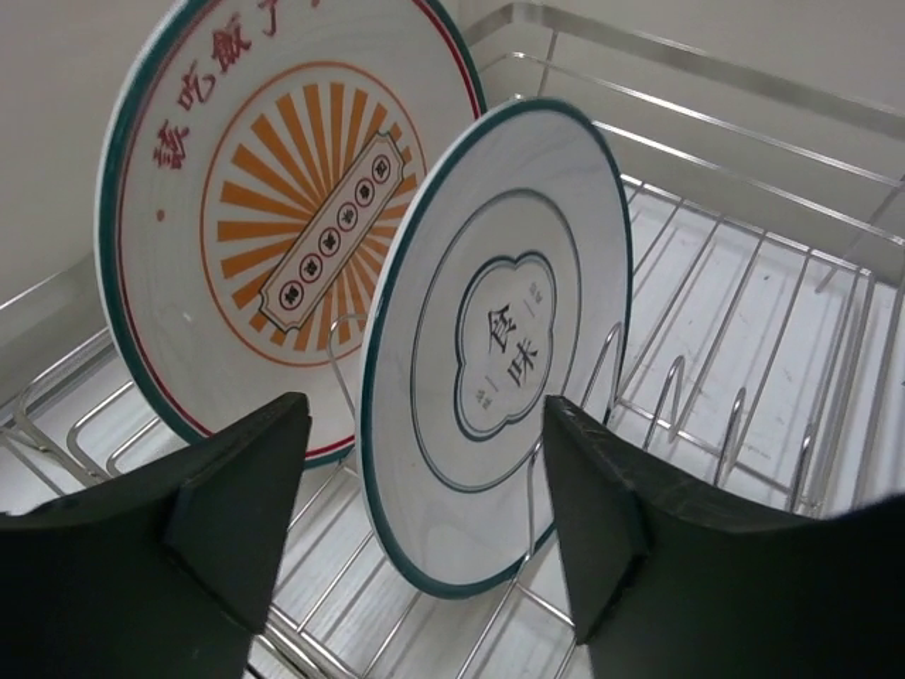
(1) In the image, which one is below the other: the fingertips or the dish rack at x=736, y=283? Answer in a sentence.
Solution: The fingertips appear below the dish rack at x=736, y=283 in the image.
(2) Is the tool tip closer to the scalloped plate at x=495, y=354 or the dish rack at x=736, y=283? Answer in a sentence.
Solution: The scalloped plate is nearer.
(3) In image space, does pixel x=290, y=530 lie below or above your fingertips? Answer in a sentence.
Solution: Pixel x=290, y=530 appears below the fingertips in the 2D image.
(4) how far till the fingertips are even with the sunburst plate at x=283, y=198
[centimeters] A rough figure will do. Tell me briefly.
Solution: Close to 9 centimetres.
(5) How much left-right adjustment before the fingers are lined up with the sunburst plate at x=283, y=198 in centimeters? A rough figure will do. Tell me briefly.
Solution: Around 5 centimetres left.
